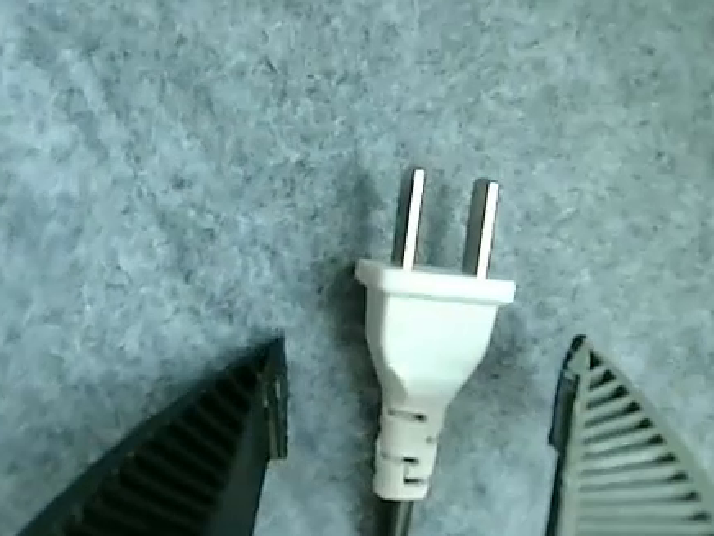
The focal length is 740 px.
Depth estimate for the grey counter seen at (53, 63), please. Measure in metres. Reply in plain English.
0.111 m, roughly.
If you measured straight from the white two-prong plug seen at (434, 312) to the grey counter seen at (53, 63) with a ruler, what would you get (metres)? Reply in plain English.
Approximately 0.070 m.
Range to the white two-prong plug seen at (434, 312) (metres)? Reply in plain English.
That's 0.116 m.
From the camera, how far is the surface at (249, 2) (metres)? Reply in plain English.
0.119 m or so.
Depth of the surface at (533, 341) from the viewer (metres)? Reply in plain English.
Somewhere near 0.135 m.
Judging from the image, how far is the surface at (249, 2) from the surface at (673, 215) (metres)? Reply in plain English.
Close to 0.087 m.
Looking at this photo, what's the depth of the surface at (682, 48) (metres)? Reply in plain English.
Somewhere near 0.142 m.
